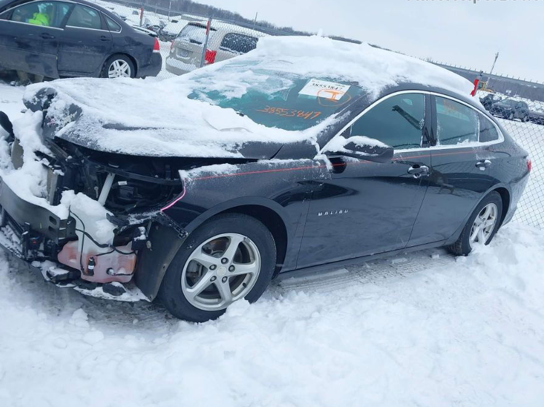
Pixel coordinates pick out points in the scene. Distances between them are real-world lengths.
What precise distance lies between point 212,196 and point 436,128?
7.60 ft

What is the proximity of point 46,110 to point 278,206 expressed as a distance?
1.58 metres

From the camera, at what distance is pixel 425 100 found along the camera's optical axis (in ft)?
13.4

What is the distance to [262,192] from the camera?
3.03 metres

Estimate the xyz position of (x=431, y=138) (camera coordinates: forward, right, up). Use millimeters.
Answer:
(4153, 1357, 555)

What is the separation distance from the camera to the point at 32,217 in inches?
111

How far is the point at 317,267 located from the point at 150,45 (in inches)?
278

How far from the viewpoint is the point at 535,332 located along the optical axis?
397 cm

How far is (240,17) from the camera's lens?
2143 cm

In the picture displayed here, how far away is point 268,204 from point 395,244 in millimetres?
1582

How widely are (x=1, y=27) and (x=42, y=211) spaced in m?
5.94

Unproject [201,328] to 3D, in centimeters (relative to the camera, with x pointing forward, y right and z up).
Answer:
(309, -45, -79)

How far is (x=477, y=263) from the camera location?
5052 millimetres

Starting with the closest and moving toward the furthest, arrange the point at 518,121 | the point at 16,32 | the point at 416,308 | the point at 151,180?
1. the point at 151,180
2. the point at 416,308
3. the point at 16,32
4. the point at 518,121

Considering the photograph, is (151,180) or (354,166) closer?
(151,180)

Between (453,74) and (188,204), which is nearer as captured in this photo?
(188,204)

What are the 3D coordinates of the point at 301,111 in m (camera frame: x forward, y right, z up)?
(3.58, 0.22, 0.68)

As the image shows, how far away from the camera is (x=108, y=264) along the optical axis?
110 inches

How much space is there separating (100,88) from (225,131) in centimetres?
113

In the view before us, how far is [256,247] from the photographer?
10.4 feet

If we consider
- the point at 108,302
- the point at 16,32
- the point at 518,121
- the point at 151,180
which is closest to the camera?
the point at 151,180

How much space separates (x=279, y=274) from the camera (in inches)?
137
